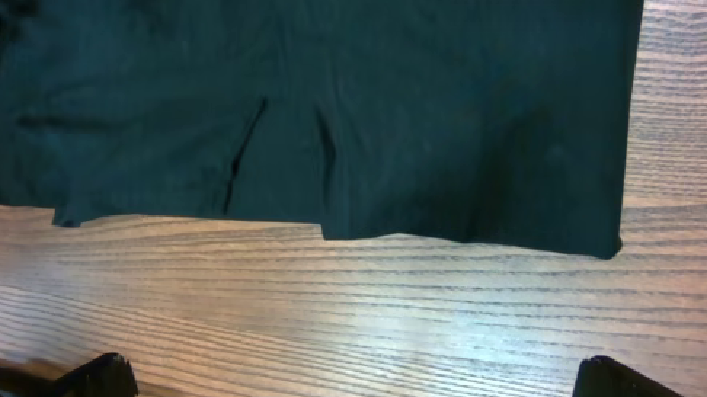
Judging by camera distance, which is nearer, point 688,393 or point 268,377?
point 688,393

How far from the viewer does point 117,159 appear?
1.028ft

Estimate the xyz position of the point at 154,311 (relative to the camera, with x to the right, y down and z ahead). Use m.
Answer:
(-0.153, 0.088, 0.361)

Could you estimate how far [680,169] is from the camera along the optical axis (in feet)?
0.780

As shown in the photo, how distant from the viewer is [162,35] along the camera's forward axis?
28.5cm

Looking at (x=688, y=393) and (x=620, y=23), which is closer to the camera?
(x=620, y=23)

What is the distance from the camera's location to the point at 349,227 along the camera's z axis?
294 mm

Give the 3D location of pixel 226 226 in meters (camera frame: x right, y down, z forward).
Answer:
(-0.088, 0.019, 0.326)

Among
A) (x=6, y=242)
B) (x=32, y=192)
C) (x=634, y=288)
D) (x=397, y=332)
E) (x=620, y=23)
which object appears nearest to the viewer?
(x=620, y=23)

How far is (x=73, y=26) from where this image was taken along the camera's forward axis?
0.303m

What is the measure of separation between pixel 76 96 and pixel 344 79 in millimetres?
193

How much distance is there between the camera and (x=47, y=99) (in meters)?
0.332

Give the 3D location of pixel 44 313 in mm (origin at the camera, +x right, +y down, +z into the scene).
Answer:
(-264, 98, 398)

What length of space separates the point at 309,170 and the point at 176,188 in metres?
0.088

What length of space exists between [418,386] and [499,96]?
0.189 metres

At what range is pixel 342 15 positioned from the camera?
26.1cm

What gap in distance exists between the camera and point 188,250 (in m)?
0.340

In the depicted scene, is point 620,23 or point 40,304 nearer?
point 620,23

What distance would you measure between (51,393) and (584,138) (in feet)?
0.816

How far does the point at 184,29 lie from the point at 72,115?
0.117 metres

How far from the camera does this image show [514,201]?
263 mm

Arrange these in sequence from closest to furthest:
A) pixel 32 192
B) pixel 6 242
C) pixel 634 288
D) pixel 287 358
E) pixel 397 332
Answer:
pixel 634 288 < pixel 397 332 < pixel 287 358 < pixel 32 192 < pixel 6 242

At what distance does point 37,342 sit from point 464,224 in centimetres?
38.4
